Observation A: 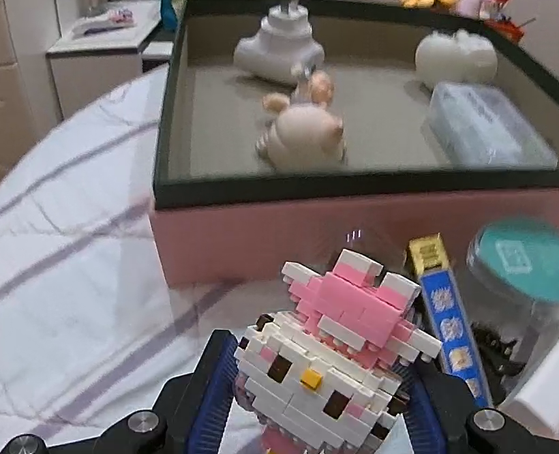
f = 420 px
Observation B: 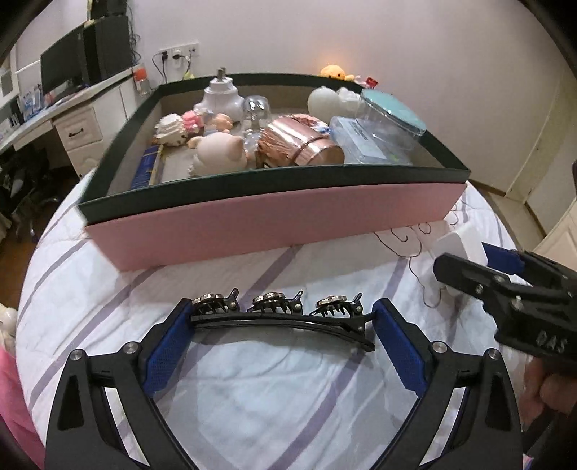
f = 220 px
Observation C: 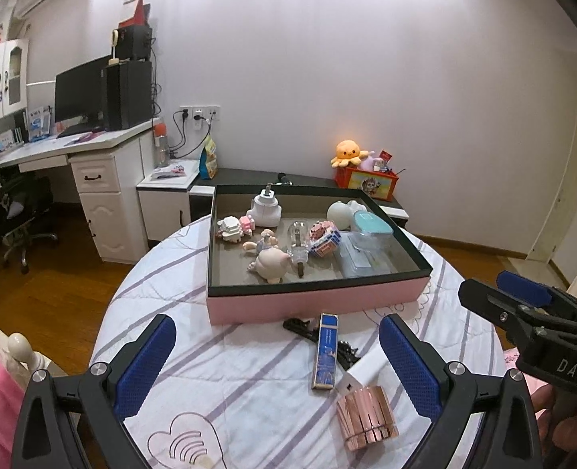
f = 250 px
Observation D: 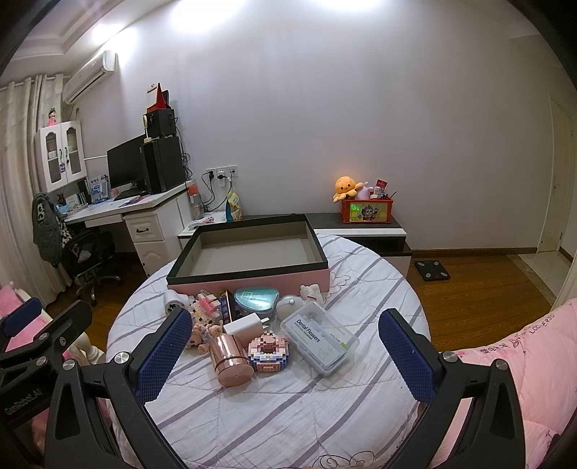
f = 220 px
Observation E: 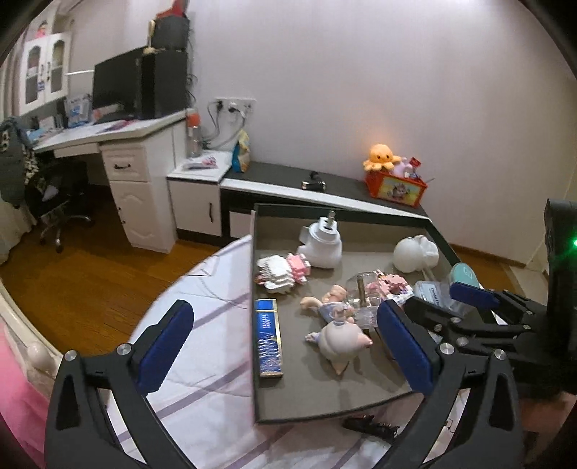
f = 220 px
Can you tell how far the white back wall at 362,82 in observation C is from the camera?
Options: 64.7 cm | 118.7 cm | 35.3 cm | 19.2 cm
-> 118.7 cm
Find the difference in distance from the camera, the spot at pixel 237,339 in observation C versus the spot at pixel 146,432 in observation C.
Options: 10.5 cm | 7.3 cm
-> 10.5 cm
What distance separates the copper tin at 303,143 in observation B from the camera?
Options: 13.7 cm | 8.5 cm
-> 13.7 cm
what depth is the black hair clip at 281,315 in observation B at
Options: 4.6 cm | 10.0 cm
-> 10.0 cm
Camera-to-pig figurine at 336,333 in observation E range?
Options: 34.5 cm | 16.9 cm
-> 16.9 cm
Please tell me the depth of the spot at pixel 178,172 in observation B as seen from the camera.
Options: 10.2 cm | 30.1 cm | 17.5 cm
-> 17.5 cm
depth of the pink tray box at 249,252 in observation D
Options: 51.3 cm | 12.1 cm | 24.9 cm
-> 51.3 cm
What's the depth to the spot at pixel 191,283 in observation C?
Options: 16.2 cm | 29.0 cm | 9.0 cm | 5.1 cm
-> 29.0 cm
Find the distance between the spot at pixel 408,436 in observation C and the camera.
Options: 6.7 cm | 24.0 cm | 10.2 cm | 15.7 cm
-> 15.7 cm
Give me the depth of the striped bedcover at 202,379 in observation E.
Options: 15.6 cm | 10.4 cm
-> 15.6 cm
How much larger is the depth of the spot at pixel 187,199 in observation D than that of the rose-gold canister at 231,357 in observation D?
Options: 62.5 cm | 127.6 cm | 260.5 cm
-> 127.6 cm
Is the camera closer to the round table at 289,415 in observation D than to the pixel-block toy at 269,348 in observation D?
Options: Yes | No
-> Yes
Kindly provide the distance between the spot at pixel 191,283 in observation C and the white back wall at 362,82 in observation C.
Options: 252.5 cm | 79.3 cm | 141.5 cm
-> 141.5 cm
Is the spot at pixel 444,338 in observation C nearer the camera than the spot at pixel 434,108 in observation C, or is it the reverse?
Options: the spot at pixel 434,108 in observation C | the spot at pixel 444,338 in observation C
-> the spot at pixel 444,338 in observation C
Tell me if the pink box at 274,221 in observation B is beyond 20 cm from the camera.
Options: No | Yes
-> No
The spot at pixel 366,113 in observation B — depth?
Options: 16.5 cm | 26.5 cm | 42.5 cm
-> 16.5 cm
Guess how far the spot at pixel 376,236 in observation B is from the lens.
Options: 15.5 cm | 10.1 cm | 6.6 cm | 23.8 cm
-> 15.5 cm
